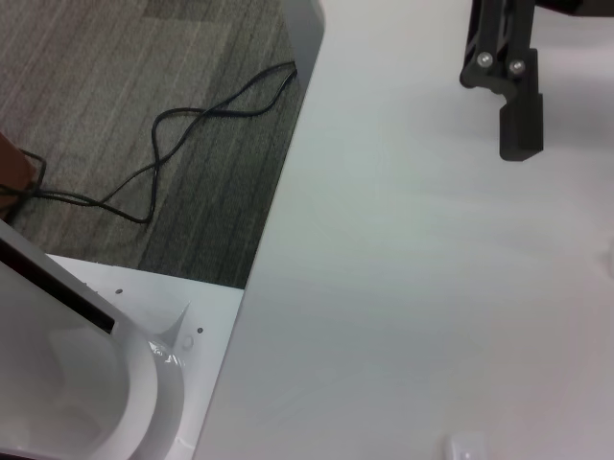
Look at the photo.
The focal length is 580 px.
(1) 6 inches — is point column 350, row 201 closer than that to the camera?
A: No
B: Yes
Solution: A
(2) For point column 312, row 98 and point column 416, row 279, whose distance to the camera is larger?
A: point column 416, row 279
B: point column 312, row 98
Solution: B
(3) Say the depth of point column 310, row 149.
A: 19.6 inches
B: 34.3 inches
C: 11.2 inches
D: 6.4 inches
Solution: C
